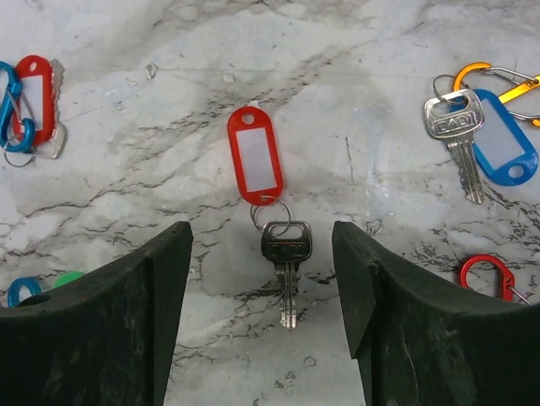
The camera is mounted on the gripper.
If you removed whichever of the blue tag at (499,142) or the red tag at (255,153) is further left in the image, which would remain?
The blue tag
Starting above the blue tag at (499,142), does the gripper need to move left in the image to reach the red tag at (255,153)?
Yes
Which of the two gets the smaller horizontal pixel coordinate, the orange clip at (529,86) or the silver key at (284,258)?
The silver key
To spot the orange clip at (529,86) near the end of an edge-to-edge sweep of the photo, should the sweep begin at the left or right edge?
Left
Starting at the silver key at (284,258) in the picture, which horizontal direction leads toward the red clip at (487,275), left or right?
Right
Pushing the red clip at (487,275) rightward: does that bring it nearer the image centre?
No
